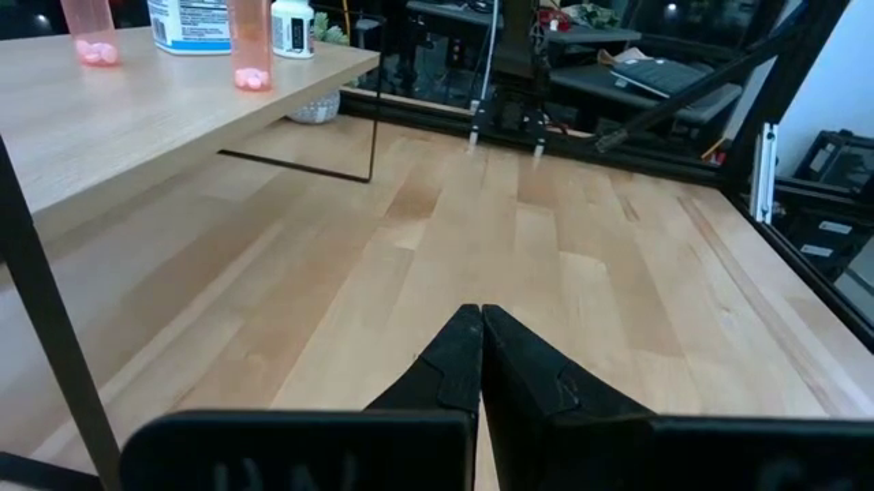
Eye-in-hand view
Using the gripper's own axes, the move from the fingertips to the white-capped bottle seen at <295, 40> is 0.14 m to the left, 0.10 m up and 0.33 m forward.
Counting only the direction the gripper points, the pink bottle seen at <250, 82> is ahead of the jaw tips by 0.21 m.
Lining the jaws up with the pink bottle seen at <250, 82> requires a translation of 0.14 m to the left and 0.06 m up.
